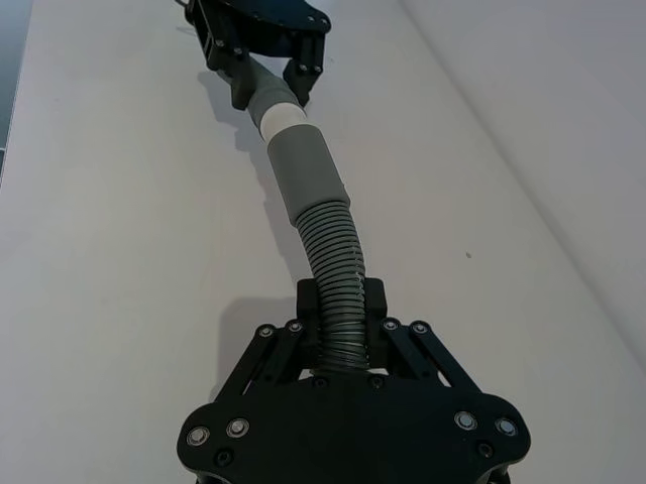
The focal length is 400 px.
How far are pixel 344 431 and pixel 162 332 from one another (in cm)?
14.0

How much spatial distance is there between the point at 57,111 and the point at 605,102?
510 mm

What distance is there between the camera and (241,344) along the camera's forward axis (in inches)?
8.54

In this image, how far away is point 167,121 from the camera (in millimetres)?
287

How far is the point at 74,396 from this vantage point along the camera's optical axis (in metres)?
0.179

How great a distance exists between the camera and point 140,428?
0.180 meters

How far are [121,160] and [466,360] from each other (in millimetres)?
270

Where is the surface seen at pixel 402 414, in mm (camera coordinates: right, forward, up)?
(20, 105, -46)

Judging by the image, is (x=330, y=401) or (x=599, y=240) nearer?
(x=330, y=401)

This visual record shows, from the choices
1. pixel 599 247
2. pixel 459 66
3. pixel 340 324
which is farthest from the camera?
pixel 459 66

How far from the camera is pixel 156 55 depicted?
328 millimetres

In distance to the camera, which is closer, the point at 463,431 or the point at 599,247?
the point at 463,431

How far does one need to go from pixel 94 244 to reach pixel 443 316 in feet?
0.758

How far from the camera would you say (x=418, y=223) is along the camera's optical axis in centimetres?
35.1

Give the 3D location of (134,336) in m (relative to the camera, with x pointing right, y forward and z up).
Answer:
(-0.098, 0.202, -0.048)

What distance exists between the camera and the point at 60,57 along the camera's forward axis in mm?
288

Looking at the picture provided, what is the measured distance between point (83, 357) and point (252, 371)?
106 mm

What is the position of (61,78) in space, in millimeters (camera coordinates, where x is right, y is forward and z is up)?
(-186, 277, 116)

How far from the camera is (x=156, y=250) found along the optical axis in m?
0.231

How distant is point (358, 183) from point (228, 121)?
0.120 metres

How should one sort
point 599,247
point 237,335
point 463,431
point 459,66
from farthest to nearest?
point 459,66 > point 599,247 > point 237,335 > point 463,431

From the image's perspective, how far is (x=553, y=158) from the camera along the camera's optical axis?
476 mm

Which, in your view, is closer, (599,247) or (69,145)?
(69,145)
